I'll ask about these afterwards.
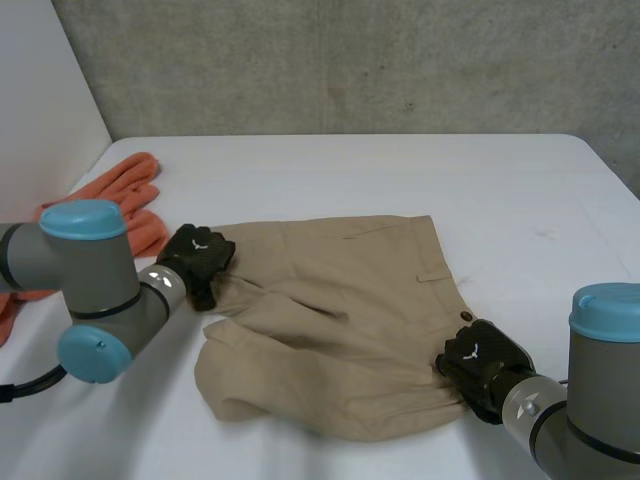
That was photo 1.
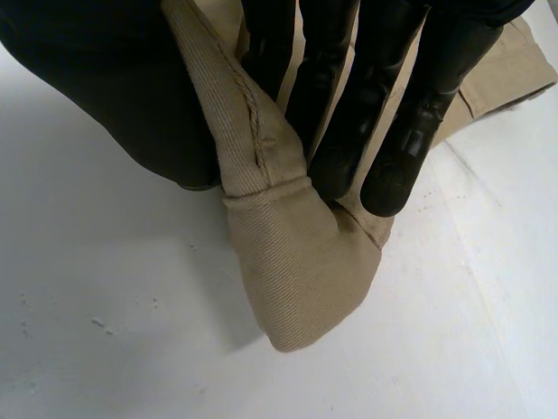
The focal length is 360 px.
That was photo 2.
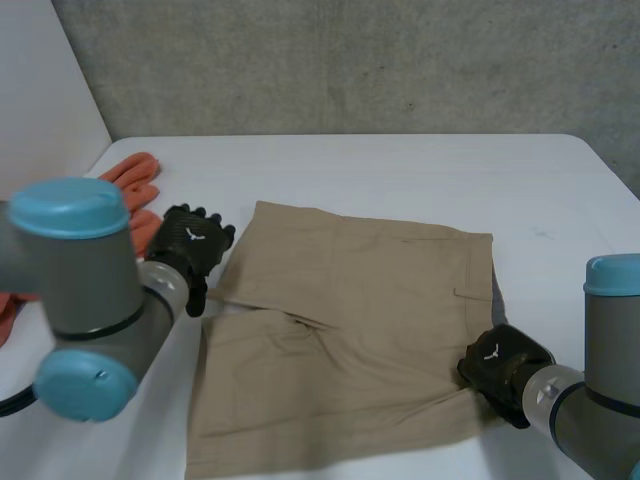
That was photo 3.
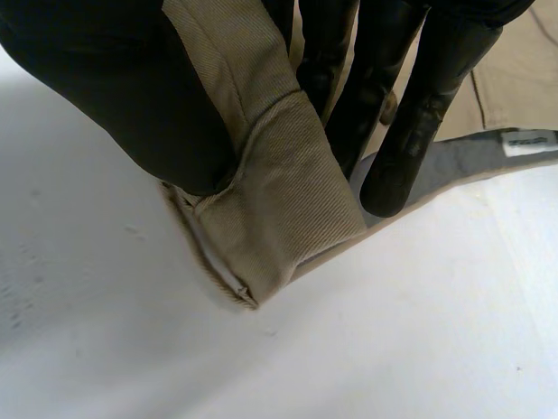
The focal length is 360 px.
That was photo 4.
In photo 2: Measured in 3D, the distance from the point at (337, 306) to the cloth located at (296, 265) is 2.4cm.
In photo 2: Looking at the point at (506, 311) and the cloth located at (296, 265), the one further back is the point at (506, 311).
